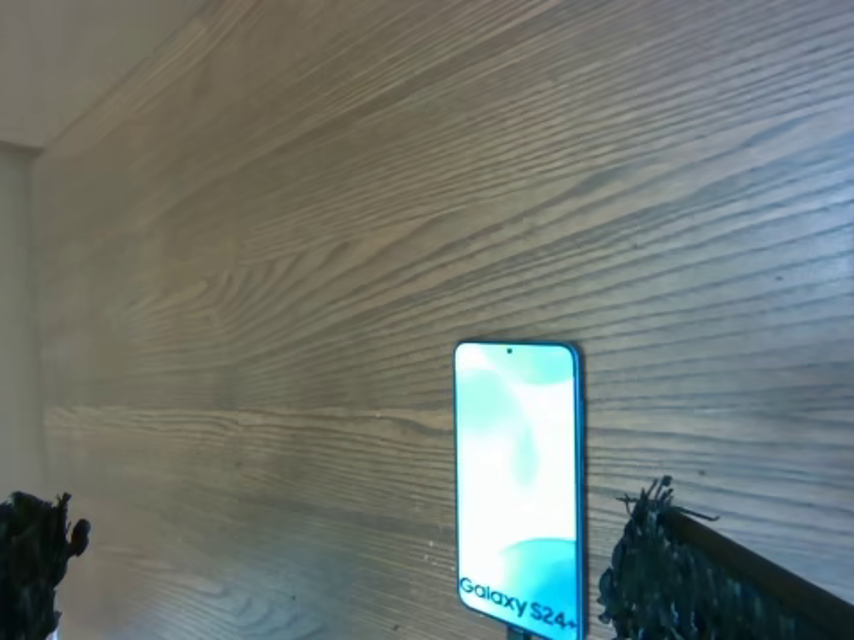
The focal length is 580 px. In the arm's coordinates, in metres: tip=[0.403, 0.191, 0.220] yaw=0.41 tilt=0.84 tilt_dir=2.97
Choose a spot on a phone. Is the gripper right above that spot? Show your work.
Phone: at (520, 438)
Spot straight below the gripper: (690, 391)
Error right in the image: about -0.081 m
Error up in the image: about -0.033 m
Image right, in the arm's axes = (cos(yaw), sin(yaw)) = (cos(0.41), sin(0.41)) = (0.917, 0.399)
Image up, in the arm's axes = (-sin(yaw), cos(yaw)) = (-0.399, 0.917)
Move = error right * image right + error up * image up = -0.081 * (0.917, 0.399) + (-0.033) * (-0.399, 0.917) = (-0.061, -0.063) m
Target = tip + move = (0.403, 0.191) + (-0.061, -0.063) = (0.342, 0.128) m
Length of the move = sqrt((-0.061)^2 + (-0.063)^2) = 0.088 m
Lined up (within 0.02 m)? 0.088 >= 0.02, so no
